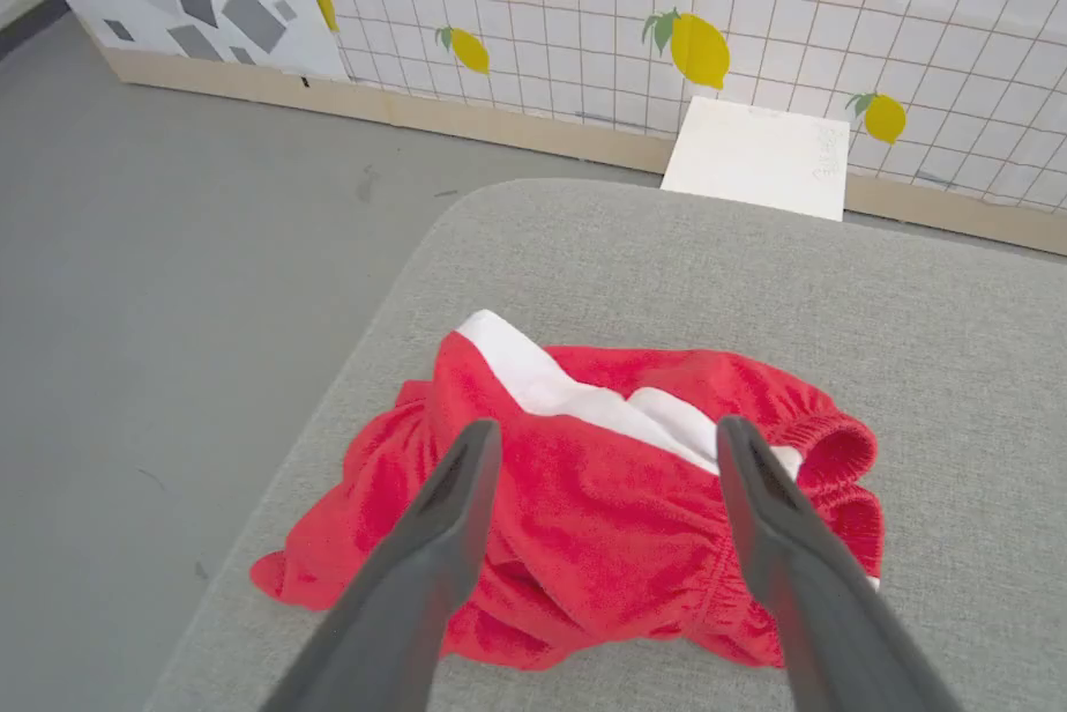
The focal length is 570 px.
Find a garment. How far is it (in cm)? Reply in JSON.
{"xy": [590, 521], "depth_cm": 19.4}
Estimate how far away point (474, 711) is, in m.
0.218
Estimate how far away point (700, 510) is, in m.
0.188
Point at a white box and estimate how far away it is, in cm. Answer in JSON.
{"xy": [755, 157], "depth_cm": 71.6}
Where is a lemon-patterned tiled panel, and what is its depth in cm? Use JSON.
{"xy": [1005, 71], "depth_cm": 65.2}
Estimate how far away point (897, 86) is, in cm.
70.4
